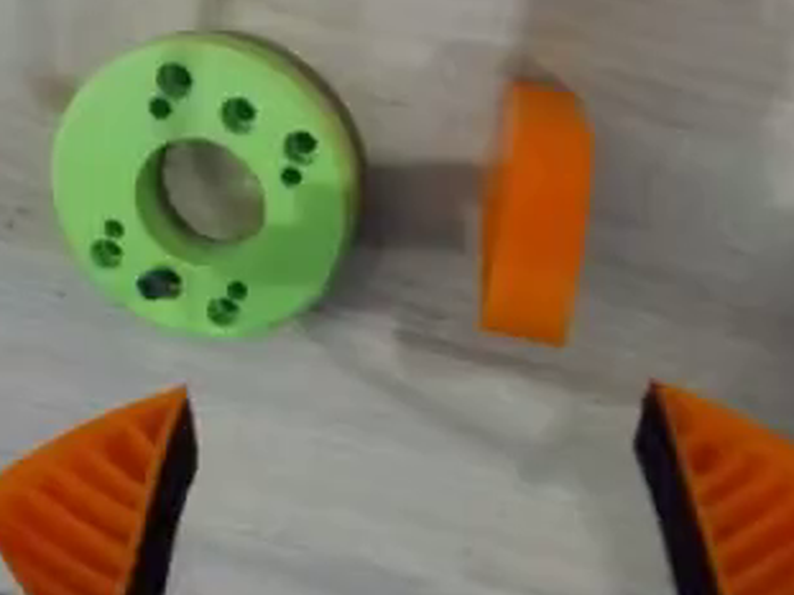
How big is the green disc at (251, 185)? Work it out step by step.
Actual size ≈ 8.8 cm
Edge pixels: (54, 185), (358, 185)
Size in the image = 358 - 54 = 304 px
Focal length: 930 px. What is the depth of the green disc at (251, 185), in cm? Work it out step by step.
Distance from the camera = focal length · actual size / size in the image = 930 · 8.8 / 304 = 26.9 cm
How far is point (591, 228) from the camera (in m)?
0.286
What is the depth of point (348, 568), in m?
0.356
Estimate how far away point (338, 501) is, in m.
0.342
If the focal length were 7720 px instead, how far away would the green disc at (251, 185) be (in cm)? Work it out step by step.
Distance from the camera = focal length · actual size / size in the image = 7720 · 8.8 / 304 = 223.5 cm
